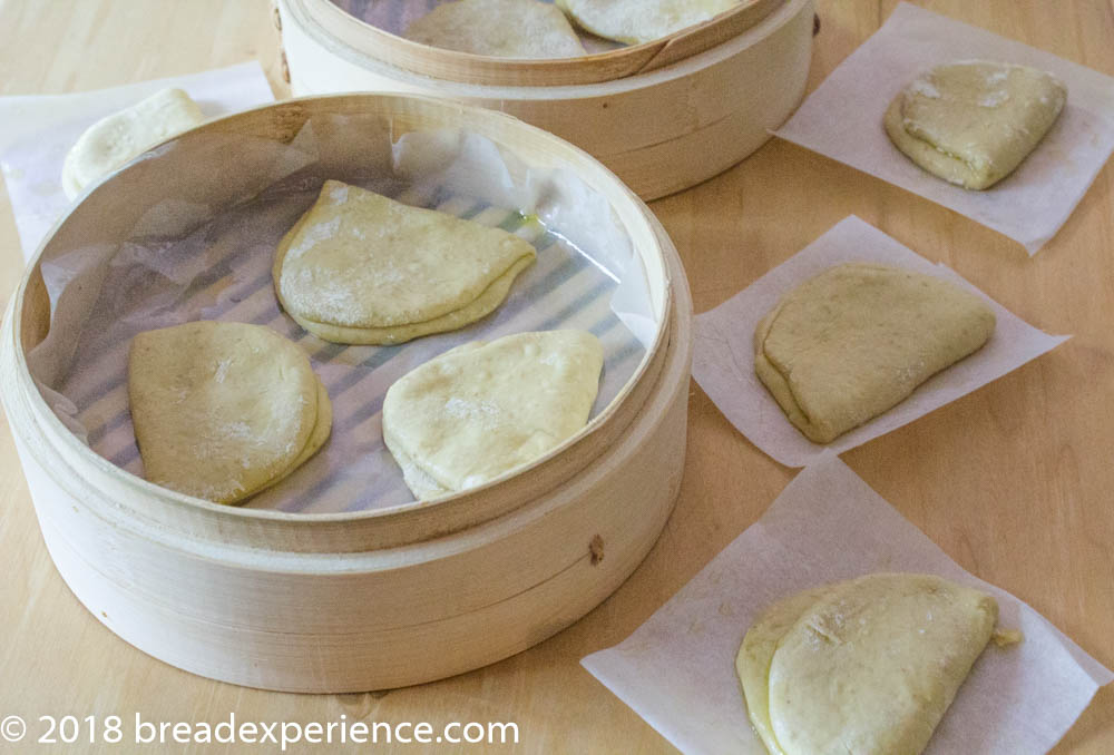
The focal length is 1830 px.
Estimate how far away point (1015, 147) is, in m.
0.730
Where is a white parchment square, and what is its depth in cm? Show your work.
Location: (820, 255)
Opposite edges: (693, 362), (1064, 339)
Span in pixels = sqrt((1064 - 693)^2 + (362 - 339)^2) = 372 px
Real span ≈ 13.5 cm
Distance from the camera = focal length * real span / span in pixels = 1830 * 13.5 / 372 = 66.4 cm
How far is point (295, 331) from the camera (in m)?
0.643
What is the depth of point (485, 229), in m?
0.661
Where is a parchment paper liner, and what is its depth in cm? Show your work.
Location: (237, 281)
Opposite edges: (55, 303), (634, 254)
Span in pixels = sqrt((634 - 55)^2 + (303 - 254)^2) = 581 px
Real span ≈ 20.6 cm
Distance from the camera = focal length * real span / span in pixels = 1830 * 20.6 / 581 = 64.9 cm
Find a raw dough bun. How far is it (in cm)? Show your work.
Location: (390, 267)
Opposite edges: (274, 267), (528, 265)
Span in pixels = sqrt((528 - 274)^2 + (267 - 265)^2) = 254 px
Real span ≈ 9.0 cm
Distance from the camera = focal length * real span / span in pixels = 1830 * 9.0 / 254 = 64.8 cm
